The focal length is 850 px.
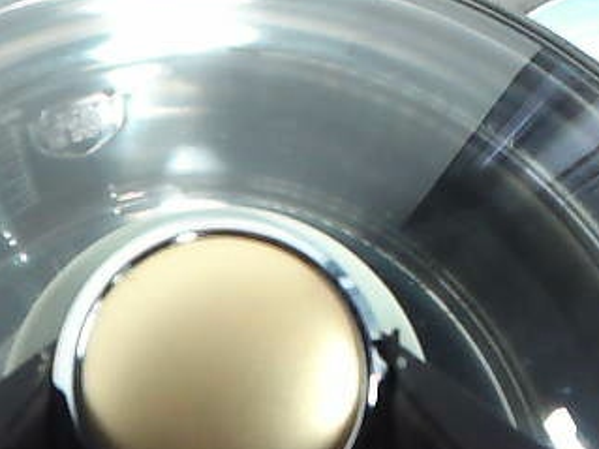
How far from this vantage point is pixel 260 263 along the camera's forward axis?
0.368ft

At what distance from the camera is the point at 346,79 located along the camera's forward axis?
0.21 metres

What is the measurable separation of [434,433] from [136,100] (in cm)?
13.7

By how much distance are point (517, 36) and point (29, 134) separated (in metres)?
0.12

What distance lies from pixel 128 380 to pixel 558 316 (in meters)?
0.13

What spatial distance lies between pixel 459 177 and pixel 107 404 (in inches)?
5.16

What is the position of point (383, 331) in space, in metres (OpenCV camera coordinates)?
(0.011, 0.015, 0.119)

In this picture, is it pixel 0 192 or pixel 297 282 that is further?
pixel 0 192

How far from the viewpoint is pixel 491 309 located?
0.714 feet

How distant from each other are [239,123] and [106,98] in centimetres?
3.5

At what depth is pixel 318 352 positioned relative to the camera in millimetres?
109

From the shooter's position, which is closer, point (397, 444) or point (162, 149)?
point (397, 444)

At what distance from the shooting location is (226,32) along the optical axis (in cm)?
21.1

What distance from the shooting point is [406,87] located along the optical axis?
21.2 cm

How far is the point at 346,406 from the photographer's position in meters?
0.11

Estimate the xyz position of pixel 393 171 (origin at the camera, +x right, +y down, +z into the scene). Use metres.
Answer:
(0.024, -0.013, 0.219)

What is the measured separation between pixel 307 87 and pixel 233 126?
0.071ft

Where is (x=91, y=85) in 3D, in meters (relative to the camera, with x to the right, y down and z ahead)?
(-0.052, -0.035, 0.208)

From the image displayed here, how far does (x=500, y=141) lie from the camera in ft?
0.69

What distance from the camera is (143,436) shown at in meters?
0.10

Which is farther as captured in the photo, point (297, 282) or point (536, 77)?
point (536, 77)
